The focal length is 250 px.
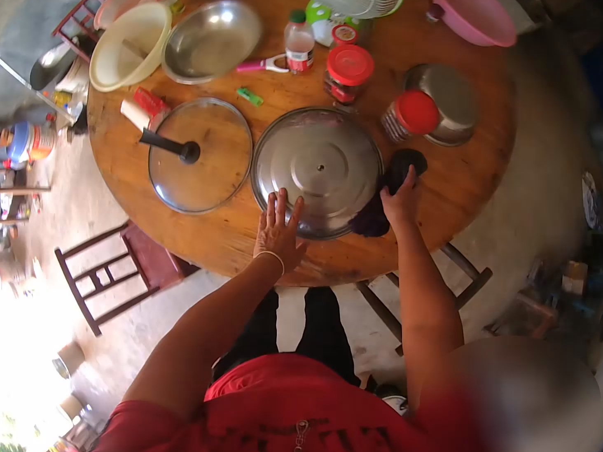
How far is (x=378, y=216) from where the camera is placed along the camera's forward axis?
0.56 m

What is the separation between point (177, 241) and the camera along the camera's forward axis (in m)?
0.62

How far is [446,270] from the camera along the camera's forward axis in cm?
118.3

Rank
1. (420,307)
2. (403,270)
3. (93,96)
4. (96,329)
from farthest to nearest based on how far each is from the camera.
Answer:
(96,329) > (93,96) > (403,270) > (420,307)

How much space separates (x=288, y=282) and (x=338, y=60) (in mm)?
545

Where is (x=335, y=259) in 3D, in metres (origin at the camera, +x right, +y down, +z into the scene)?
(0.085, 0.084, 0.622)

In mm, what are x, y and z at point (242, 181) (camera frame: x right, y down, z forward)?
(-144, -110, 603)

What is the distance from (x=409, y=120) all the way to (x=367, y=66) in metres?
0.15

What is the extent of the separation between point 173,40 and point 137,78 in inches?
5.86

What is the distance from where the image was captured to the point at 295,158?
525 mm

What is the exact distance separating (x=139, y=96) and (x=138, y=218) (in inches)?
13.91

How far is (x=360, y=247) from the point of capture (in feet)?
2.03

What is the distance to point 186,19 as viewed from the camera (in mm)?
491

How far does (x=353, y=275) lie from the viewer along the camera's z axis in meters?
0.64

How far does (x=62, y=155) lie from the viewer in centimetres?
126.2

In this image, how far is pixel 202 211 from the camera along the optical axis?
0.61m

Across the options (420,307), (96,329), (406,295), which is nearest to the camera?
(420,307)

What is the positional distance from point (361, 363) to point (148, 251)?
1285mm

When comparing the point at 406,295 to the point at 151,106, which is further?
the point at 151,106

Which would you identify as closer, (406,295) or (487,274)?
(406,295)

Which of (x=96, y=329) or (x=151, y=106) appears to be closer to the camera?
(x=151, y=106)

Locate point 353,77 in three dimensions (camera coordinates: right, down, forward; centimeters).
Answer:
(11.5, -31.2, 46.0)

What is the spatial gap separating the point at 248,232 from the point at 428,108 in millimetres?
503
